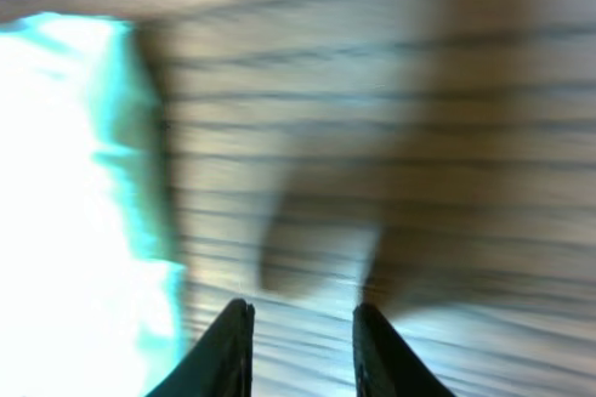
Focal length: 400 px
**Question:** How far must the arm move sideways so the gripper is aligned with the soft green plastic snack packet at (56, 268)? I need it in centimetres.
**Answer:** left by 7.9

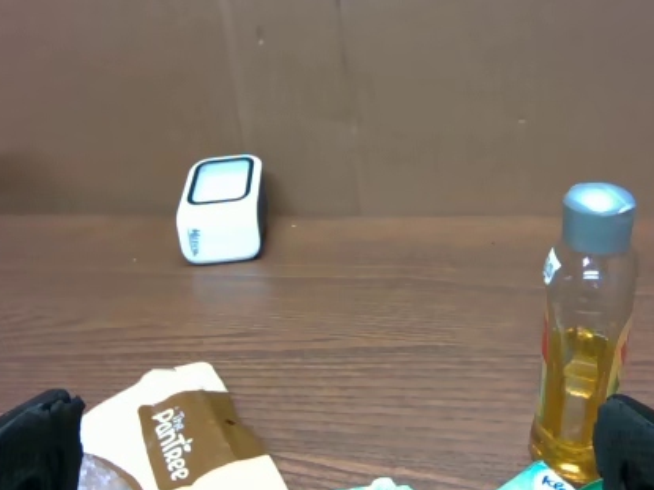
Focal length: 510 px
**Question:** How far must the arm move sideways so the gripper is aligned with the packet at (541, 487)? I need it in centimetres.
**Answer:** right by 9.4

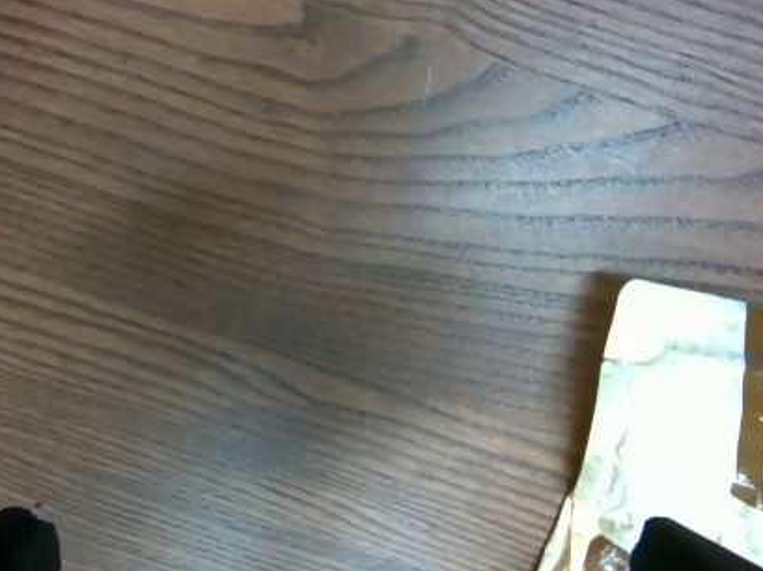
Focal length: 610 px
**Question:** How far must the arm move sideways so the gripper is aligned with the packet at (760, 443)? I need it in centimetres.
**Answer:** right by 13.9

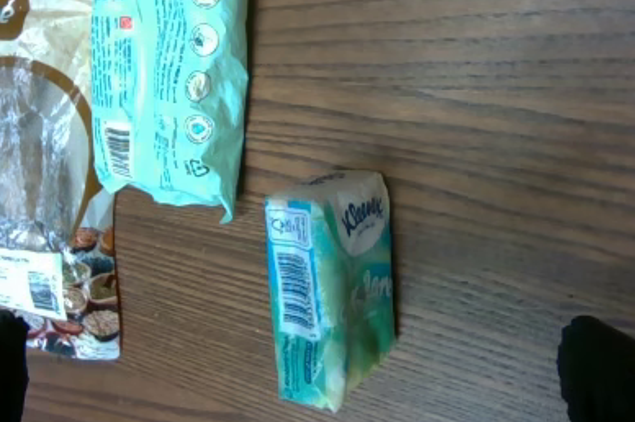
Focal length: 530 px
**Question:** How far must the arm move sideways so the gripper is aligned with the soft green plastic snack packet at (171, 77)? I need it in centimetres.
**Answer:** left by 5.6

